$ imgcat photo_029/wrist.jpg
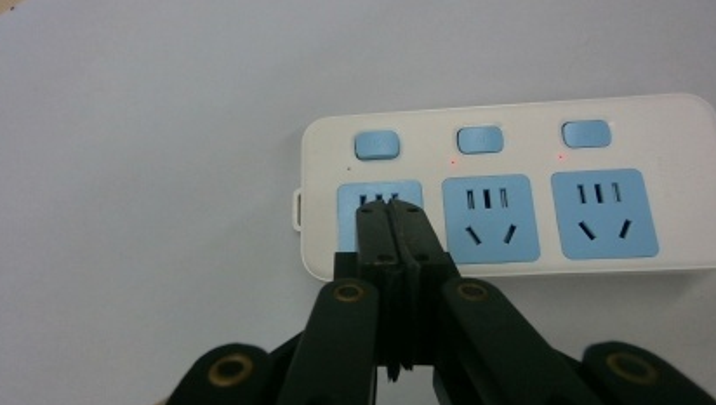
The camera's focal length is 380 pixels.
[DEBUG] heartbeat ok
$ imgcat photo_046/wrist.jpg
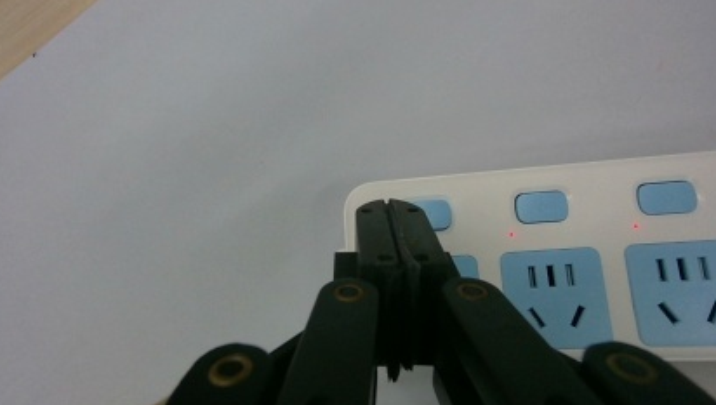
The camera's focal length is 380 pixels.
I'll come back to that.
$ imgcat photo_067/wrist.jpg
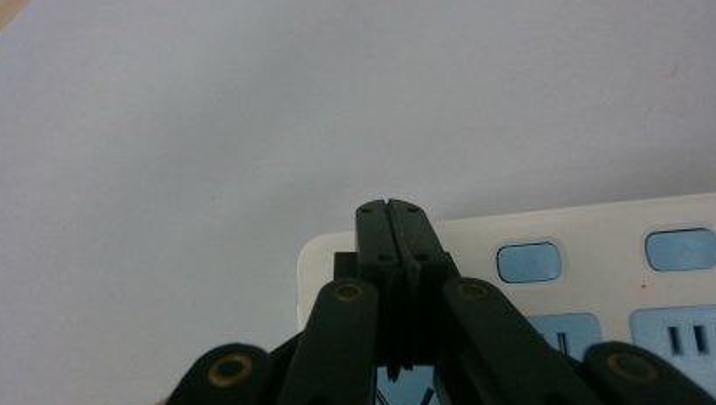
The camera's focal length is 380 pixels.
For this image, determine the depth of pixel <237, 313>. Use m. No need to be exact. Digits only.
0.16
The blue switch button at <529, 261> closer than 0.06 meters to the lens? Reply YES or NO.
NO.
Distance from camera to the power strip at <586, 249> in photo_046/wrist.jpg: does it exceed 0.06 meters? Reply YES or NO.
YES.
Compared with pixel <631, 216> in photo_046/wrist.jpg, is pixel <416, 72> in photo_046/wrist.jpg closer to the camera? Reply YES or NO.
NO.
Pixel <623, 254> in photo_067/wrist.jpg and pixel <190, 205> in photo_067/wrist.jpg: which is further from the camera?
pixel <190, 205> in photo_067/wrist.jpg
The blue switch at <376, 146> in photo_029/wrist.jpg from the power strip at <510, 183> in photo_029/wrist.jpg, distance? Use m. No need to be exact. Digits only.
0.06
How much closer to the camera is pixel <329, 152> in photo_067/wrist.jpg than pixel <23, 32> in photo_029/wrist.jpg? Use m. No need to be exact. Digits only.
0.07
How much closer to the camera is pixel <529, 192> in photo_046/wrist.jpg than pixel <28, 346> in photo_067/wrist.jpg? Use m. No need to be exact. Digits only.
0.04
